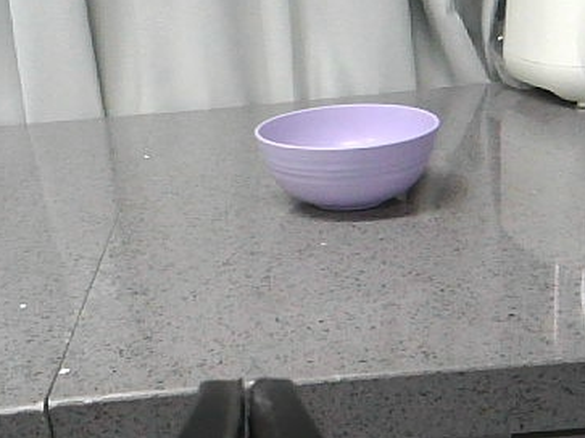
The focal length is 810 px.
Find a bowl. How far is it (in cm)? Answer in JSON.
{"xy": [340, 158], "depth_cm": 54.0}
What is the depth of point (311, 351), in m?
0.405
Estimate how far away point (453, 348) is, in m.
0.398
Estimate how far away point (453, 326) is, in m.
0.418
